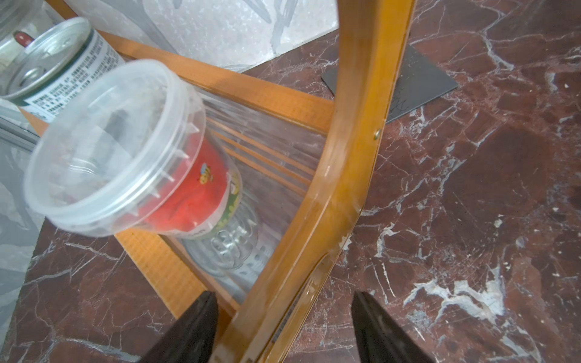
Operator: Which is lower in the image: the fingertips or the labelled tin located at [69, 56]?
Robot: the fingertips
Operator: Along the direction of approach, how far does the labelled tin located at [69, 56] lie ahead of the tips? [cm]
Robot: 8.6
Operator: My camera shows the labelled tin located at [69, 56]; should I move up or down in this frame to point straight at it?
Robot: up
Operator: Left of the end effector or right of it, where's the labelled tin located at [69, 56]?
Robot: left
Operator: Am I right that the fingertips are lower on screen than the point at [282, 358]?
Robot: no
